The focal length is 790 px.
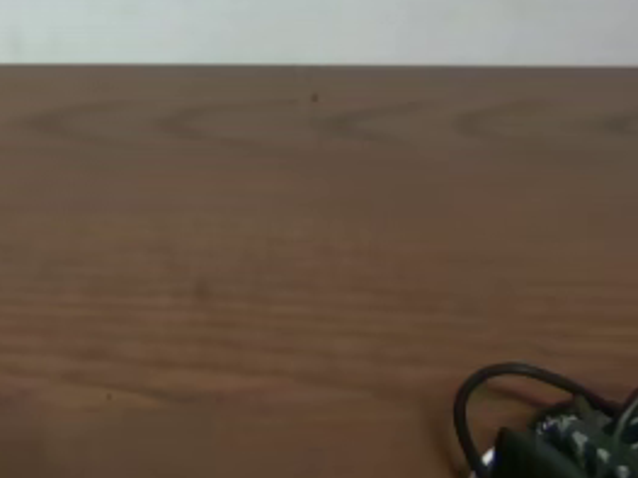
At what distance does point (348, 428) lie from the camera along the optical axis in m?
0.326

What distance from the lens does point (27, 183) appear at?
1.433 feet

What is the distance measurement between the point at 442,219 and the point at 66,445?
25.1 cm

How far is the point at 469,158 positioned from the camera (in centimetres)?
52.7

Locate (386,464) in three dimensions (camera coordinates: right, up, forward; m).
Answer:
(0.023, -0.085, 0.314)

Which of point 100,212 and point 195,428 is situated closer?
point 195,428

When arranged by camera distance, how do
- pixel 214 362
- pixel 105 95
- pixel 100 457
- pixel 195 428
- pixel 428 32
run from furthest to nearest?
pixel 428 32 > pixel 105 95 > pixel 214 362 > pixel 195 428 > pixel 100 457

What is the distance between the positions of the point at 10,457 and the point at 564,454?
0.780ft

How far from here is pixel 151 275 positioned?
15.13 inches

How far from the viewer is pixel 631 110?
615 mm

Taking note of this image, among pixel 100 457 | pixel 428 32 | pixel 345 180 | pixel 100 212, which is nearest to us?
pixel 100 457

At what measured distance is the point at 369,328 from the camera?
0.376 meters

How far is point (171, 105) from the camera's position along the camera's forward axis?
21.30 inches

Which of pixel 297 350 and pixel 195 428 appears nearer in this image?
pixel 195 428

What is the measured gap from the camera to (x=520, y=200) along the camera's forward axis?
49.1cm

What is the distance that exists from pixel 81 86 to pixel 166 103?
6.7 centimetres

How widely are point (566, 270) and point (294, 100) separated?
222mm

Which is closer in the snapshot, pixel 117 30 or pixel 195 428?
pixel 195 428

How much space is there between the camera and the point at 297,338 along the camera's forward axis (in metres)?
0.364

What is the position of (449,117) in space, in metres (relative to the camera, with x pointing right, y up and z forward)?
(0.087, 0.084, 0.571)

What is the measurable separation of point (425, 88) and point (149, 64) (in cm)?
20.8

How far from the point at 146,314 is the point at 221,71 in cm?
28.7

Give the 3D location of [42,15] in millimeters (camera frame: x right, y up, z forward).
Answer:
(-201, 164, 544)
